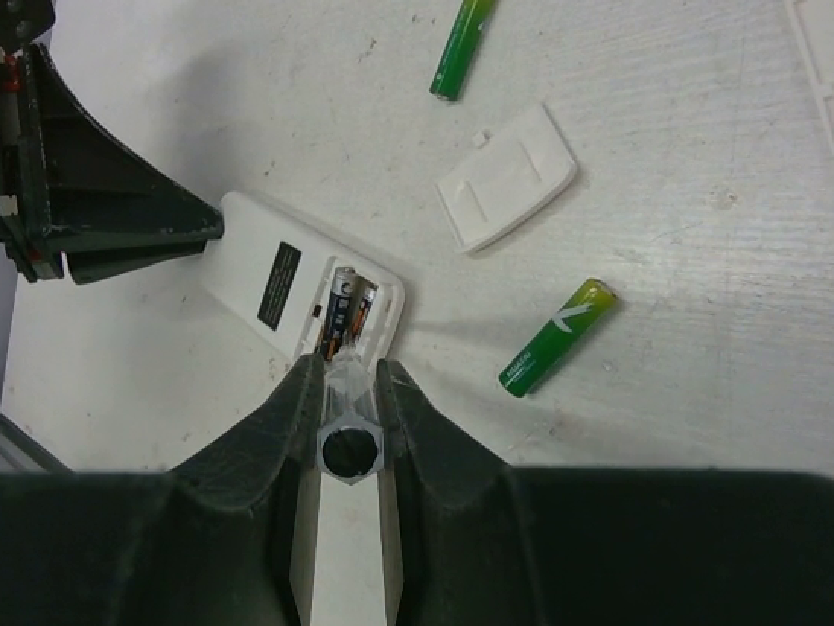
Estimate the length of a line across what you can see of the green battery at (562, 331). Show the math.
Real size: about 4.3 cm
Endpoints: (507, 390), (606, 287)
Apparent size = sqrt((606 - 507)^2 + (390 - 287)^2) = 143 px
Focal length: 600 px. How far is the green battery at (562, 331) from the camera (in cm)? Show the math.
Distance from the camera = focal length * real size / apparent size = 600 * 4.3 / 143 = 18.0 cm
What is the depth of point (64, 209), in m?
0.269
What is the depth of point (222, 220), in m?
0.305
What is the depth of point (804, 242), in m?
0.143
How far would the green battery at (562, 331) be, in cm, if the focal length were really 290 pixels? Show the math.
Distance from the camera = focal length * real size / apparent size = 290 * 4.3 / 143 = 8.7 cm
